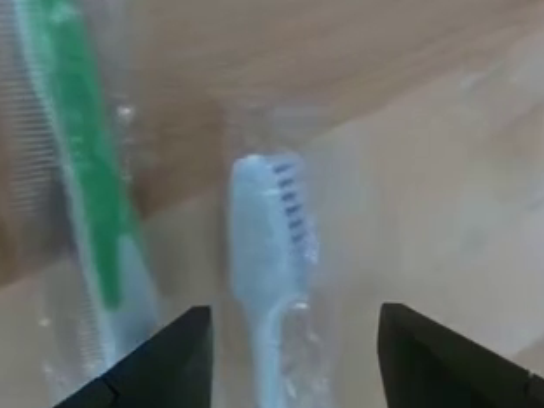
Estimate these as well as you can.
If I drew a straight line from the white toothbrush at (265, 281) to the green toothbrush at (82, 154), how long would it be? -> ~42 millimetres
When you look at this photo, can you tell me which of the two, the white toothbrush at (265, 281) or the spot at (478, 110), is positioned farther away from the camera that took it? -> the spot at (478, 110)
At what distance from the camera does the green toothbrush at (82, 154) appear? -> ~96 millimetres
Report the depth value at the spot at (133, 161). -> ~106 millimetres
